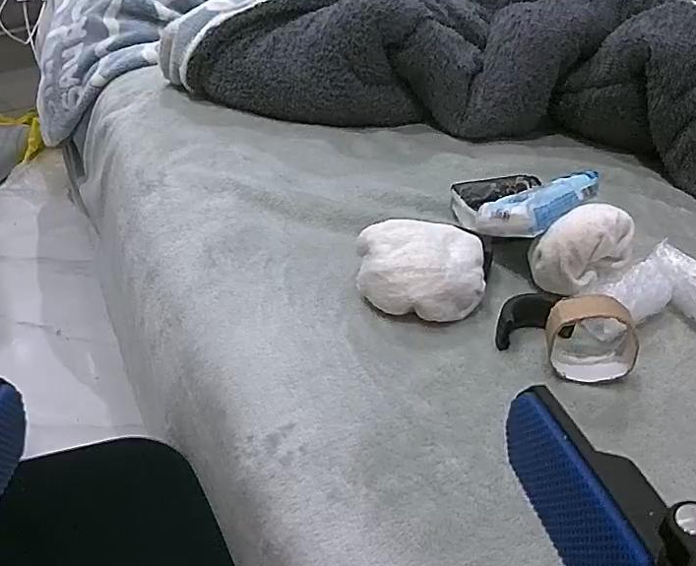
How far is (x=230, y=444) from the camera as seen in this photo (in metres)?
0.325

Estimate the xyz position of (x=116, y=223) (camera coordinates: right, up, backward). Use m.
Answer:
(-0.244, 0.060, -0.607)

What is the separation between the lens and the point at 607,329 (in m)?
0.319

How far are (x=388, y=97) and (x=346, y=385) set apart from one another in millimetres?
339

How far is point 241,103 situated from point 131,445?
0.345 meters

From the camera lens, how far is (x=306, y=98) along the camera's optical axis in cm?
54.7

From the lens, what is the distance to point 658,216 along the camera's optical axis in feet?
1.488

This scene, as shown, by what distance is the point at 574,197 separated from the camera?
35.1cm

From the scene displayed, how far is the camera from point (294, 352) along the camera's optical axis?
0.333 meters

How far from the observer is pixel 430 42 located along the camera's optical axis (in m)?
0.522

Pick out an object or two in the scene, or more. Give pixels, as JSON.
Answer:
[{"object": "black tin", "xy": [494, 190]}]

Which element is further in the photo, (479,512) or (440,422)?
(440,422)

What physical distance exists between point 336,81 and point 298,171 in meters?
0.108

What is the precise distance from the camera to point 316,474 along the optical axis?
27.7cm

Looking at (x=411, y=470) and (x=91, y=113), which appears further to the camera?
(x=91, y=113)

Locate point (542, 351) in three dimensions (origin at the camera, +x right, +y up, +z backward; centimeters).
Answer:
(10.8, -3.9, -32.2)

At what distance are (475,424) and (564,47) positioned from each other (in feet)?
1.277

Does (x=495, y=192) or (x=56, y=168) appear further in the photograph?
(x=56, y=168)
